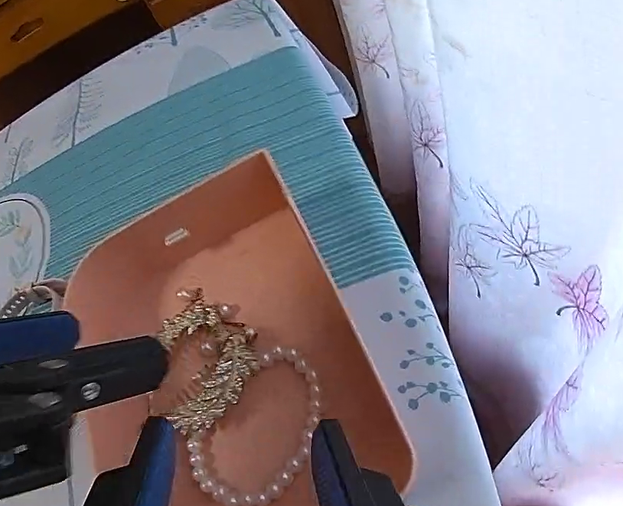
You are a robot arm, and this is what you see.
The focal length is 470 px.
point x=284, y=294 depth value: 26.2 centimeters
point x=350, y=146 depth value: 31.5 centimeters
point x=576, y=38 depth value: 18.6 centimeters
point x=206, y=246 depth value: 29.3 centimeters
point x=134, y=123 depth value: 39.0 centimeters
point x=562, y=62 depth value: 20.6 centimeters
